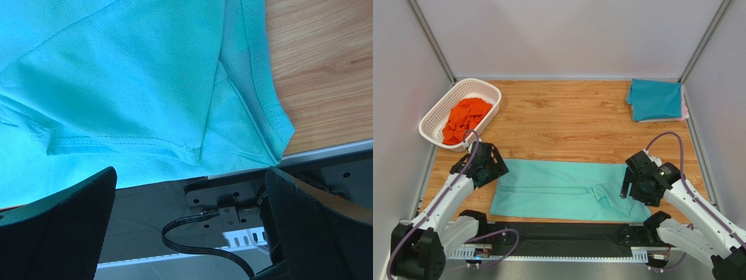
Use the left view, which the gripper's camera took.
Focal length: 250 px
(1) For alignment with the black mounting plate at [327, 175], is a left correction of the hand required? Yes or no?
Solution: No.
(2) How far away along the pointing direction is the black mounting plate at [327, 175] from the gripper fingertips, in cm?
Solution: 3.7
